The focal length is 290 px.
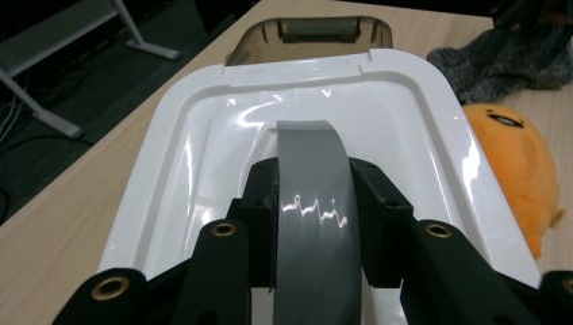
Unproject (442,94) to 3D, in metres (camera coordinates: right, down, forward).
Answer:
(0.112, -0.049, 0.210)

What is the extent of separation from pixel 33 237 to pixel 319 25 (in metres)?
0.438

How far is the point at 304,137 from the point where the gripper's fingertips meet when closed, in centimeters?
2.5

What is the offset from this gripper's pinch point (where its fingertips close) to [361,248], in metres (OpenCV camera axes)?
(0.013, 0.018, -0.025)

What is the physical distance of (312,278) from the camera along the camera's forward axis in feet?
0.269

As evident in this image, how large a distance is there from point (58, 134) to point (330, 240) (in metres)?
1.967

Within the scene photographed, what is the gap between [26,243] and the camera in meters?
0.361

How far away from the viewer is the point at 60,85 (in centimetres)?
189.7

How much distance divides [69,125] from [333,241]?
6.259ft

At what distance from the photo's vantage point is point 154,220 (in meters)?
0.177

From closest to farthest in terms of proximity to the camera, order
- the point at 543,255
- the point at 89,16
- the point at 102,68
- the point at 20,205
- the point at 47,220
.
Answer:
the point at 543,255
the point at 47,220
the point at 20,205
the point at 89,16
the point at 102,68

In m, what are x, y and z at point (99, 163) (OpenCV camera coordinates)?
(-0.275, 0.001, 0.429)

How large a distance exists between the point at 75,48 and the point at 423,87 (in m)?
2.559

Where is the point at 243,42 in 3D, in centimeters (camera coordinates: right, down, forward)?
(-4.9, -13.7, 33.5)

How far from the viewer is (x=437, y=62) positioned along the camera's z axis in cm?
41.8

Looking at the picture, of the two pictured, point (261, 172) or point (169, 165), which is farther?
point (169, 165)

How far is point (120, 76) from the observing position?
73.19 inches

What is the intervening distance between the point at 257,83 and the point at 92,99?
192.3 cm

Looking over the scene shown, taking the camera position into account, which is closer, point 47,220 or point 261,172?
point 261,172

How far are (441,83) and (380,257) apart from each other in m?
0.186

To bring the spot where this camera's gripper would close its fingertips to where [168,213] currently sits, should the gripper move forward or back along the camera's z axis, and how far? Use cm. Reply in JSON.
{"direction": "forward", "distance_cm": 6.8}

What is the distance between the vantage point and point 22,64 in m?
1.607

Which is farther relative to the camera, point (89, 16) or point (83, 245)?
point (89, 16)

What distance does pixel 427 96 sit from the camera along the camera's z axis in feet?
0.688

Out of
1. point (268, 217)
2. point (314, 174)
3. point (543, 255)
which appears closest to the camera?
point (268, 217)

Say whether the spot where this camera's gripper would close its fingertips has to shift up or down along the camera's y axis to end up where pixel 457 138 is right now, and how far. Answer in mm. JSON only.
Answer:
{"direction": "up", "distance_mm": 23}

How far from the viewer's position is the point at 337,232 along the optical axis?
0.087 m
